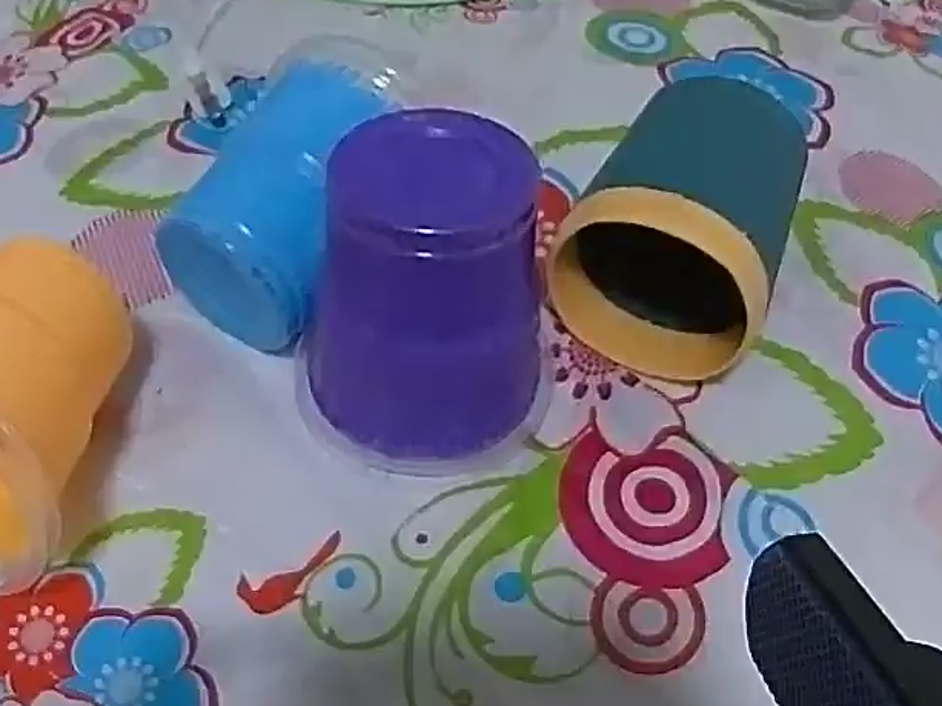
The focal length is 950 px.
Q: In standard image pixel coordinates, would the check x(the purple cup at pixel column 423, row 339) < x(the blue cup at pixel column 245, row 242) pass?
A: no
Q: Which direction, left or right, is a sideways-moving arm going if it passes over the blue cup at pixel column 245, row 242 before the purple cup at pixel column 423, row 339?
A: right
